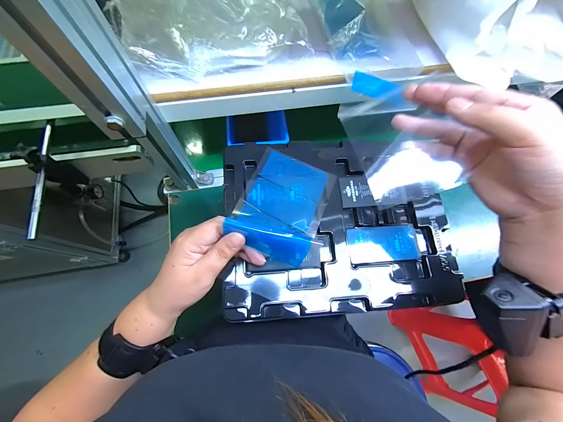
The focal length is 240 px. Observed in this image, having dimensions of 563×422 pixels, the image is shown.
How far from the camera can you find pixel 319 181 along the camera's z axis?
1.019 ft

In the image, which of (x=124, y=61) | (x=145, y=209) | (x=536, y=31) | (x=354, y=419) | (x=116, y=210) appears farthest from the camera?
(x=145, y=209)

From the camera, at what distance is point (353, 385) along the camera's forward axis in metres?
0.176

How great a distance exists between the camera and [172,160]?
432 mm

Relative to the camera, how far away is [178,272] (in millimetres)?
226

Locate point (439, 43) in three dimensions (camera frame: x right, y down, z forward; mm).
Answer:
(247, -262, 371)

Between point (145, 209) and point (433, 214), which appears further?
point (145, 209)

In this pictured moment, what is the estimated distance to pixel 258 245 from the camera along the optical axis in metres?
0.246

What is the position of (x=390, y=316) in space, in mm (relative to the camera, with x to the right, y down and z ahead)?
(559, 543, 1213)

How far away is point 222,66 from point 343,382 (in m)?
0.390

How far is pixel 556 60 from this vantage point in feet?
1.246

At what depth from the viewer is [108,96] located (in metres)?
0.230

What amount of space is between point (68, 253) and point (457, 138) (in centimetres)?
110.3

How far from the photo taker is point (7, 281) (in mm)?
1160

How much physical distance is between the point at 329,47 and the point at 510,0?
214 millimetres

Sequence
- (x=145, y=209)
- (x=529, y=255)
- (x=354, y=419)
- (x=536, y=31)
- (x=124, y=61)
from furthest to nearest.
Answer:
(x=145, y=209) > (x=536, y=31) > (x=124, y=61) > (x=529, y=255) > (x=354, y=419)

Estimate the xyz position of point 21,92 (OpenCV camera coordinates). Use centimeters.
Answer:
(-111.0, -50.4, 101.0)

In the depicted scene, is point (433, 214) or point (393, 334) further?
point (393, 334)

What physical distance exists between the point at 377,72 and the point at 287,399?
42.8cm

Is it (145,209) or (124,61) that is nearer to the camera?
(124,61)

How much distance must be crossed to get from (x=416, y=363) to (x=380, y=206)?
3.693 ft

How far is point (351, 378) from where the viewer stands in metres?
0.184

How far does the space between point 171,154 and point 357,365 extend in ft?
1.323
